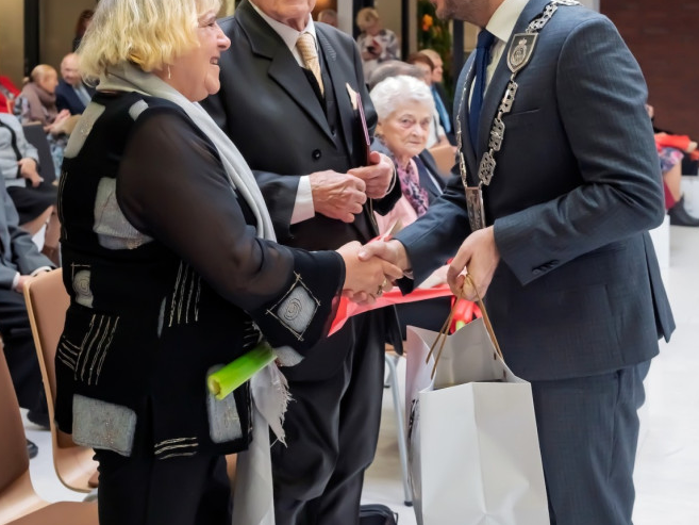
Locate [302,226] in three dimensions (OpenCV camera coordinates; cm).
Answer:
(-11, -8, 265)

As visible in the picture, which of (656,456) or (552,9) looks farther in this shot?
(656,456)

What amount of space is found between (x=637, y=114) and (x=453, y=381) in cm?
59

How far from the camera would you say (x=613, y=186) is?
6.77 ft

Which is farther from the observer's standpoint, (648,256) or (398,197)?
(398,197)

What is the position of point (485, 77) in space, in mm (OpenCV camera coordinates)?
(272, -371, 2300)

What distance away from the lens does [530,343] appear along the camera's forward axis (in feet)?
7.30

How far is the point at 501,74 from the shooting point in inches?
87.2

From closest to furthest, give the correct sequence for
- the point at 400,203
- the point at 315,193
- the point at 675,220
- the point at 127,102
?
1. the point at 127,102
2. the point at 315,193
3. the point at 400,203
4. the point at 675,220

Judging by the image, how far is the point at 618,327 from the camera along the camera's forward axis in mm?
2191

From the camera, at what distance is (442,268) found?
13.3 ft

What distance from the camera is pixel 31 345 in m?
4.49

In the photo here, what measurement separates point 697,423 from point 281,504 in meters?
2.75

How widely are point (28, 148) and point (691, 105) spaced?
33.6ft

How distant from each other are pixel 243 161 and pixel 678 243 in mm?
7888

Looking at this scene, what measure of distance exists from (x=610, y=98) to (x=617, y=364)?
50 cm

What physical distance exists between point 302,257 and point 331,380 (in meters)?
0.58

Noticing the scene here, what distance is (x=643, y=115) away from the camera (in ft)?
6.83

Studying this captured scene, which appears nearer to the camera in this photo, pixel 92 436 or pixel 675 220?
pixel 92 436

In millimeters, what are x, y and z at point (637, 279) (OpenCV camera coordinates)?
(555, 32, 2235)

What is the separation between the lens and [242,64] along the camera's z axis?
263 cm

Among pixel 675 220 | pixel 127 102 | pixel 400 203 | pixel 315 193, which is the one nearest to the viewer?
pixel 127 102

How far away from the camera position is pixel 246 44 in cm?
266
